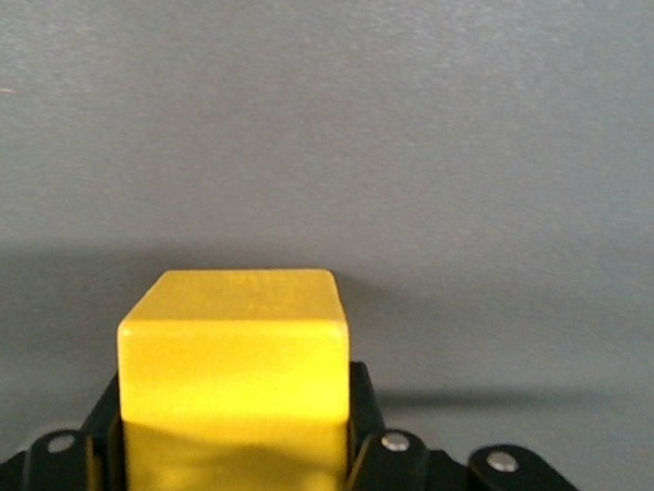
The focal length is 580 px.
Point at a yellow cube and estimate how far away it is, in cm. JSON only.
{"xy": [232, 357], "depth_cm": 12.1}
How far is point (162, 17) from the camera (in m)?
0.168
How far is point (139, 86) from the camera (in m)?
0.170
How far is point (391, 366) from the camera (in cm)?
17.3
